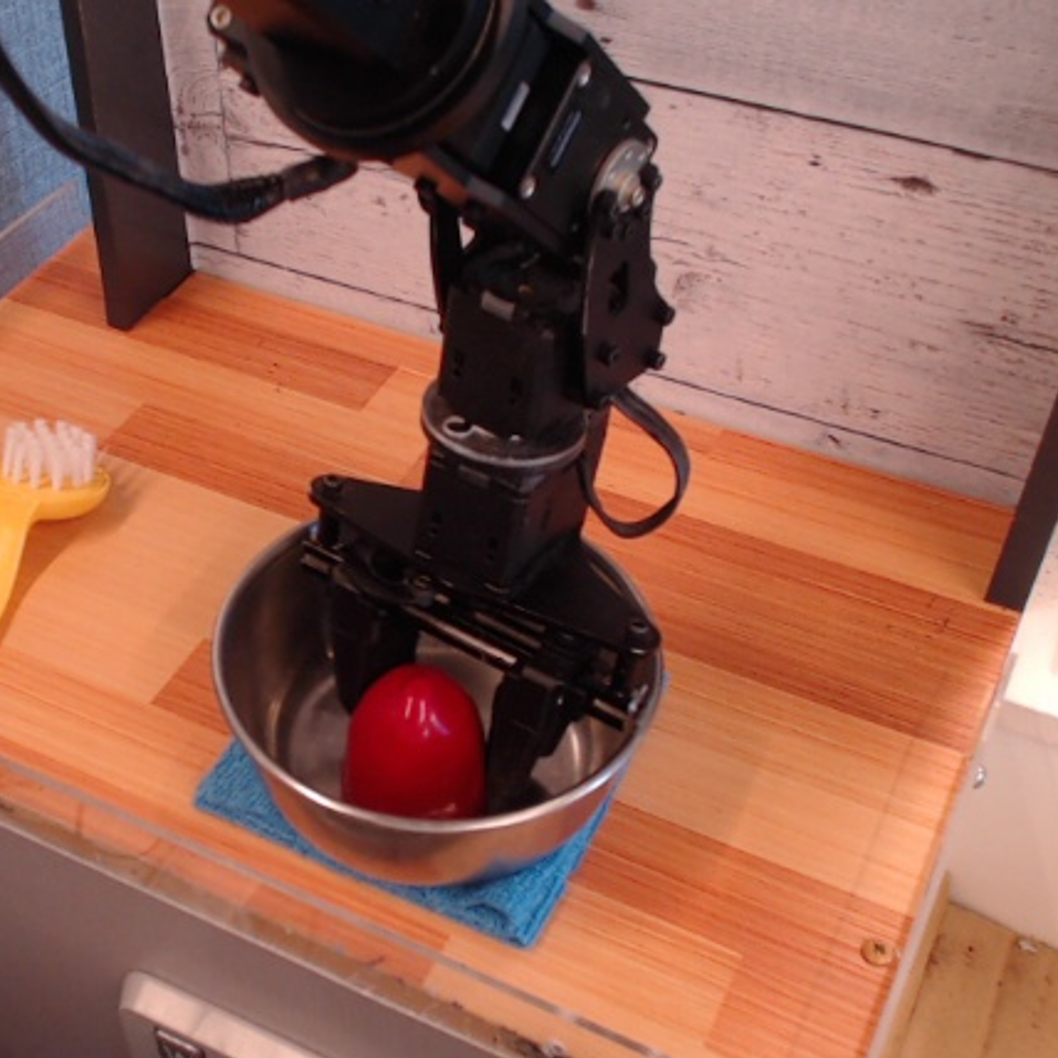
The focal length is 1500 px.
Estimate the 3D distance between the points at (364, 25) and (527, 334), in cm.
11.2
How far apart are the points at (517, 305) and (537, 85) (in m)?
0.058
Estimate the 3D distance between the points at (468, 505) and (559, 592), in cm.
3.5
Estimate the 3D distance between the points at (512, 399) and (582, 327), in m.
0.026
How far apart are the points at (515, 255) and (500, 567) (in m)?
0.076
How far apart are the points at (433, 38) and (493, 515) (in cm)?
14.7
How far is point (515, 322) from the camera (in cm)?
33.2
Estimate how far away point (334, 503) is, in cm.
40.1
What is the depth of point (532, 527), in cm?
37.4
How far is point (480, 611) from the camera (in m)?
0.399
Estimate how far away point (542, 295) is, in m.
0.335
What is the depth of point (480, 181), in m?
0.278
